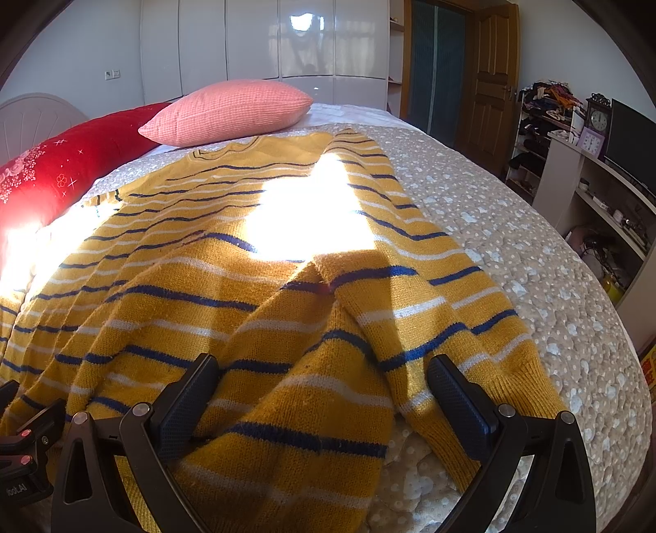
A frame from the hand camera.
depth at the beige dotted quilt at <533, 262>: 20.8 cm
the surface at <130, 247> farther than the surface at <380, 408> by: 9.9 cm
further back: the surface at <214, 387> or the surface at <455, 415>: The surface at <214, 387>
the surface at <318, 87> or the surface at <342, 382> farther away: The surface at <318, 87>
